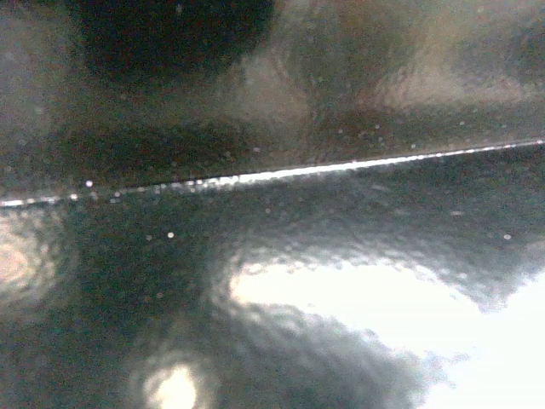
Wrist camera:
[INFO] the spot at (302, 321) depth value: 3 cm
[INFO] viewer distance to the spot at (349, 369): 3 cm
